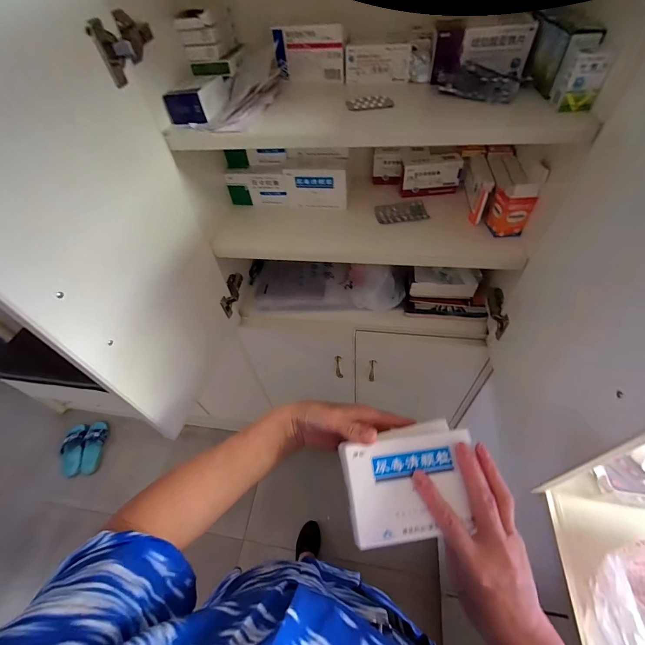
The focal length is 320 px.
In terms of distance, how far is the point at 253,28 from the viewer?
60.9 centimetres

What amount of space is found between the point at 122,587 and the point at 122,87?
53.3 centimetres

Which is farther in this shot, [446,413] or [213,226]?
[446,413]

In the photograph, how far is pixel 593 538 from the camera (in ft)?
1.480

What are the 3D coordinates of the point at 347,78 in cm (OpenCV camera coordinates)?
(4.4, -43.4, 56.3)

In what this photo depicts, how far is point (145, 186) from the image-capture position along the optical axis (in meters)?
0.452

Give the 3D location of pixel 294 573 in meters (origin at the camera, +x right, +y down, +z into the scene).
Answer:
(-0.028, 0.253, 0.319)

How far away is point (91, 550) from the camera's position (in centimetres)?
28.3

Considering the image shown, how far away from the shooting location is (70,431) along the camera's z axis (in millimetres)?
1580

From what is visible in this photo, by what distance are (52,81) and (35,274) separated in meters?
0.205

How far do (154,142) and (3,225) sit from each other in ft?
0.747

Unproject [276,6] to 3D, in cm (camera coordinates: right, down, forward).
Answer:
(-8.8, -60.8, 61.0)

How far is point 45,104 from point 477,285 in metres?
0.760

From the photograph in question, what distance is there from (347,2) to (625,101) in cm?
58.6

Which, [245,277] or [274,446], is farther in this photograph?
[245,277]

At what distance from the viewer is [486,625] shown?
27.4 cm

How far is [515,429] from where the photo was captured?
22.72 inches

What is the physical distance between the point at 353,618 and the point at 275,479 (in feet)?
3.979

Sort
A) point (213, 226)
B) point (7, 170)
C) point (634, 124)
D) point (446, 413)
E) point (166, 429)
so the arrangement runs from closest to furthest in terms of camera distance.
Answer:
point (7, 170)
point (634, 124)
point (166, 429)
point (213, 226)
point (446, 413)

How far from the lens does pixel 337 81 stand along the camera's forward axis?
572mm

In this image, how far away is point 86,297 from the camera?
0.402 metres

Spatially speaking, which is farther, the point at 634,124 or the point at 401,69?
the point at 401,69

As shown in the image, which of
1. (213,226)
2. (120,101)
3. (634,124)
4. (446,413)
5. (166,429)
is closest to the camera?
(634,124)
